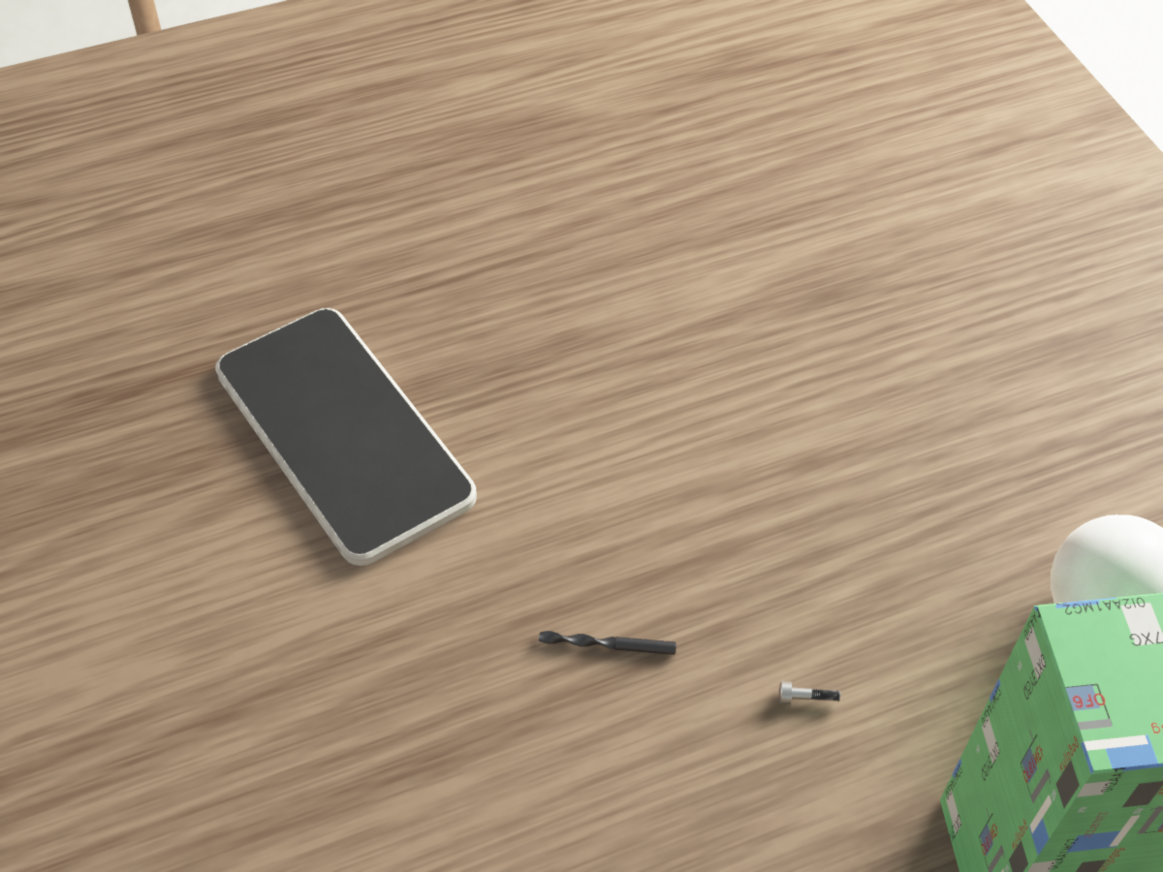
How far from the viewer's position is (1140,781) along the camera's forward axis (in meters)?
0.487

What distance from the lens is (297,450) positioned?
729 millimetres

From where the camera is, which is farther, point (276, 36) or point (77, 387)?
point (276, 36)

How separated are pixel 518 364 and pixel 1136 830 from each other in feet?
1.218

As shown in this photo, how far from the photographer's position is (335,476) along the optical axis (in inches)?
28.37

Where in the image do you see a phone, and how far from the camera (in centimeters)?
[345,436], 73.4 centimeters

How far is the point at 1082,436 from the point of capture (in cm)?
75.2

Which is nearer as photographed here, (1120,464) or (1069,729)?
(1069,729)

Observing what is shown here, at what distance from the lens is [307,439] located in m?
0.733

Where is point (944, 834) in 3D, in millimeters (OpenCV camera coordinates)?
(147, 161, 630)

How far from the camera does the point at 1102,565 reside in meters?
0.646

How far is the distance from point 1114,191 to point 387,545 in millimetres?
447

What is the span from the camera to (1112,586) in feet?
2.108

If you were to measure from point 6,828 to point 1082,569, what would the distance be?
452 millimetres

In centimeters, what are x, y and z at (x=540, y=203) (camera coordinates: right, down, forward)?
(-2.2, -12.5, 84.0)

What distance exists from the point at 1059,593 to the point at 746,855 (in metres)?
0.174

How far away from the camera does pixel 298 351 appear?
30.12 inches

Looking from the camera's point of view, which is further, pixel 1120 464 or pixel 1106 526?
pixel 1120 464
